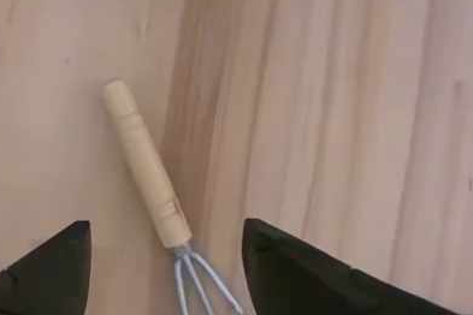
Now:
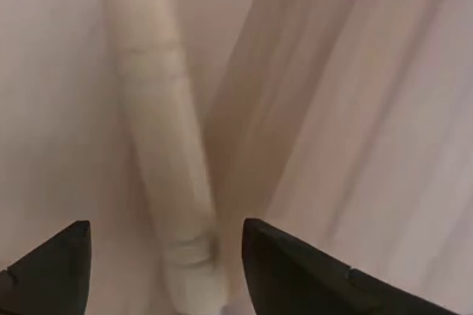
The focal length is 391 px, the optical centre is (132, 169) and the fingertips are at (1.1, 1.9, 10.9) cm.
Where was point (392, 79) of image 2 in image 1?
[253, 107]
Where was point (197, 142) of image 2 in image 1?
[156, 153]
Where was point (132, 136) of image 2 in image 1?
[124, 157]
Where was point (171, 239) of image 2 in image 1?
[153, 205]
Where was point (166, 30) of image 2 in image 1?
[130, 106]
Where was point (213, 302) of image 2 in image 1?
[182, 237]
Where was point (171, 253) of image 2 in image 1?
[155, 212]
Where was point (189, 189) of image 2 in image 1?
[157, 177]
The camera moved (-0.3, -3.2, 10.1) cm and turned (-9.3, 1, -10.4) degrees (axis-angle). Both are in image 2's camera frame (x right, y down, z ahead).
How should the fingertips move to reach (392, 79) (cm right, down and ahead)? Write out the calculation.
Same point in image 1: (253, 107)
Lens distortion: small
Without the rotation = (253, 107) rotated by (9.3, -1, 10.4) degrees = (265, 64)
Parallax in x = 265 - 392 = -127 px
Pixels from centre = 265 - 132 = 133 px
Depth = (focal length * move right - pixels from centre * move ahead) / parallax = (391 * (-0.3) - 133 * 10.1) / (-127) = (-117.3 - 1343.3) / (-127) = -1460.6 / (-127) = 11.5 cm
Right of the camera: about 7.8 cm
Down from the camera: about -2.7 cm
Offset = (right, down, depth) - fingertips = (7.8, -2.7, 11.5) - (1.1, 1.9, 10.9) = (6.7, -4.6, 0.6) cm
Between the fingers? no
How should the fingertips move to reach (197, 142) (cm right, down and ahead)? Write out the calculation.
Same point in image 1: (156, 153)
Lens distortion: small
Without the rotation = (156, 153) rotated by (9.3, -1, 10.4) degrees = (158, 93)
Parallax in y = 93 - 142 = -49 px
Pixels from centre = 93 - 169 = -76 px
Depth = (focal length * move down - pixels from centre * move ahead) / parallax = (391 * (-3.2) - (-76) * 10.1) / (-49) = (-1251.2 - (-767.6)) / (-49) = -483.6 / (-49) = 9.9 cm
Right of the camera = (x - centre x) * depth / focal length = (197 - 132) * 9.9 / 391 = 1.6 cm
Down from the camera = (y - centre y) * depth / focal length = (142 - 169) * 9.9 / 391 = -0.7 cm
Offset = (right, down, depth) - fingertips = (1.6, -0.7, 9.9) - (1.1, 1.9, 10.9) = (0.5, -2.6, -1.0) cm
Between the fingers? no
